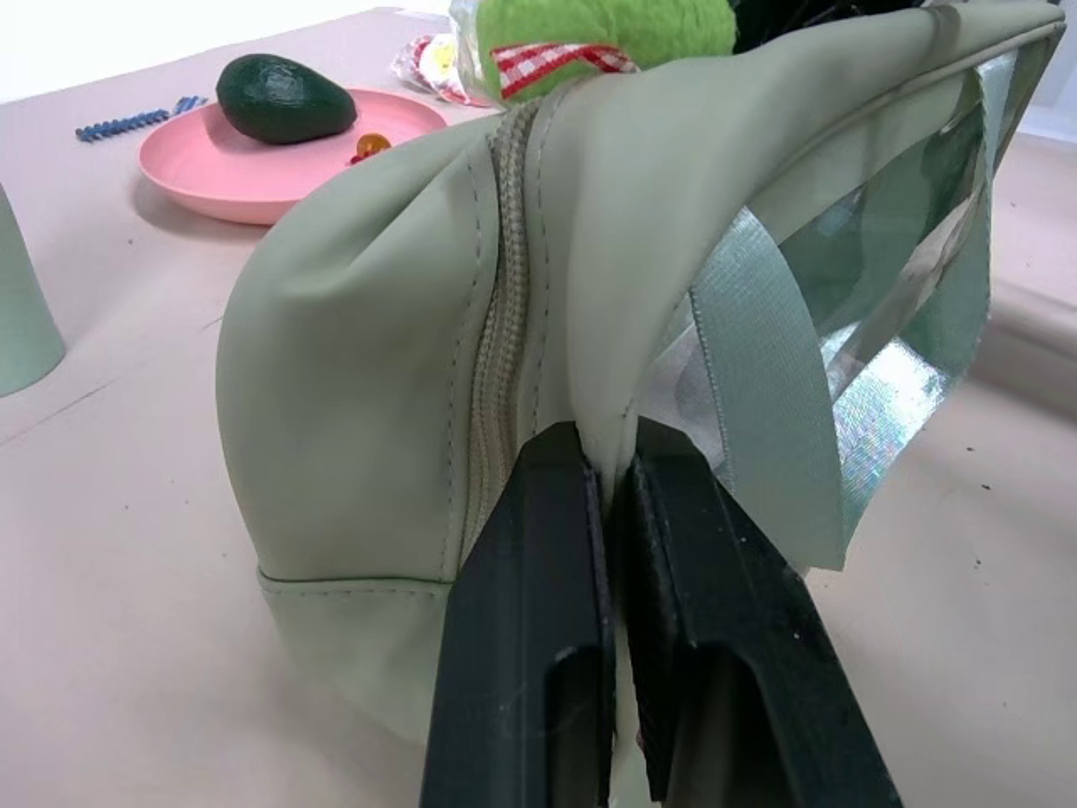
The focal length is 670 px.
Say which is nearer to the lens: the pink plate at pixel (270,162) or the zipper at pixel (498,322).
the zipper
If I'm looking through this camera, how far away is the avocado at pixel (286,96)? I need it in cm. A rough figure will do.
approx. 41 cm
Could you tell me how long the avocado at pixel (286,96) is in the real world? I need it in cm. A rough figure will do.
approx. 8 cm
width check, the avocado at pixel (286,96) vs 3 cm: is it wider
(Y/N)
Y
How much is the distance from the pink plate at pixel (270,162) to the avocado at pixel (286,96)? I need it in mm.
approx. 47 mm
